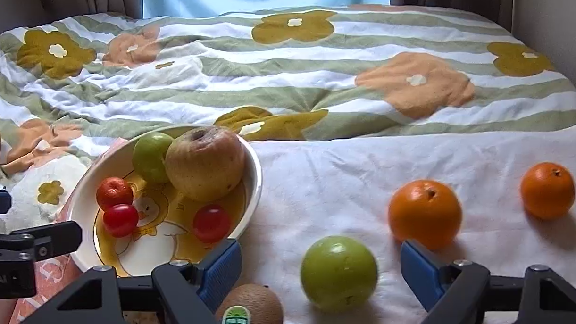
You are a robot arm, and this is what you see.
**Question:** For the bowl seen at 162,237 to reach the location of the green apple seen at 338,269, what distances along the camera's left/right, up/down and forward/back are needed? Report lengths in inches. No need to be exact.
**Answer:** 6 to the right; 0 down; 3 back

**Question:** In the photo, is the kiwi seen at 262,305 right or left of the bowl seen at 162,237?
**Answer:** right

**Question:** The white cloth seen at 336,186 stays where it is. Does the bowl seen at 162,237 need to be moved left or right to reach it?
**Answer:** right

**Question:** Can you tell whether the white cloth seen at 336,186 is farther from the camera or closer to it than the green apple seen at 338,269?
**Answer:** farther

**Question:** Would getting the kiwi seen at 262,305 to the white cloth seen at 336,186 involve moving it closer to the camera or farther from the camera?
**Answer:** farther

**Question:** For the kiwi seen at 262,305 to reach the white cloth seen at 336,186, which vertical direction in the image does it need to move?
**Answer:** up

